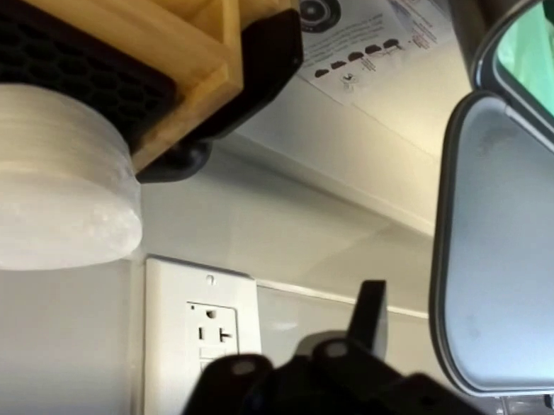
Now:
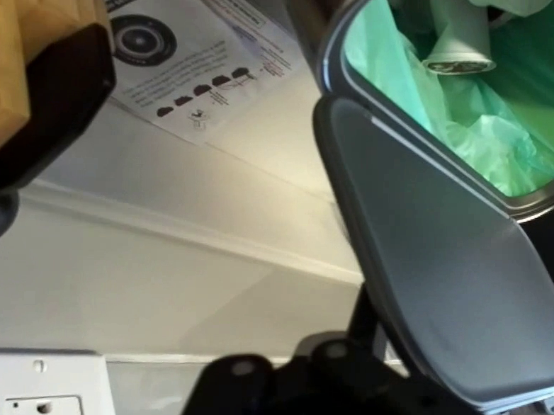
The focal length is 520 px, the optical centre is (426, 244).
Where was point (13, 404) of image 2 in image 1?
[191, 306]
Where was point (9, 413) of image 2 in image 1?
[187, 313]
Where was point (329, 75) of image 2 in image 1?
[481, 74]
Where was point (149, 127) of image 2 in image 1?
[306, 85]
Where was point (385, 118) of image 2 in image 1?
[523, 112]
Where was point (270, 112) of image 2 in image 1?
[411, 81]
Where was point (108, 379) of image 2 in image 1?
[256, 300]
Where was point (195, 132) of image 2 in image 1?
[344, 93]
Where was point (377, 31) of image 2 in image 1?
[527, 28]
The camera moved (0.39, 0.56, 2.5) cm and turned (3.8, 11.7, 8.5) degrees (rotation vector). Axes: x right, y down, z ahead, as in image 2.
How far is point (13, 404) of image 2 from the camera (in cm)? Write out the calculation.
Same point in image 1: (191, 306)
Lens distortion: small
With the camera's turn undone = (191, 306) rotated by (-3.8, -11.7, -8.5) degrees = (61, 399)
Shift in x = 61 − 13 = 48 px
Pixels from centre = 61 − 426 = -365 px
Depth = (focal length × move right − pixels from centre × move ahead) / shift = (520 × 0.39 − (-365) × 2.5) / 48 = (202.8 − (-912.5)) / 48 = 1115.3 / 48 = 23.2 cm
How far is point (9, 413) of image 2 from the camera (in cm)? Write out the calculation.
Same point in image 1: (187, 313)
Lens distortion: small
With the camera's turn undone = (187, 313) rotated by (-3.8, -11.7, -8.5) degrees = (57, 408)
Shift in x = 57 − 9 = 48 px
Pixels from centre = 57 − 426 = -369 px
Depth = (focal length × move right − pixels from centre × move ahead) / shift = (520 × 0.39 − (-369) × 2.5) / 48 = (202.8 − (-922.5)) / 48 = 1125.3 / 48 = 23.4 cm
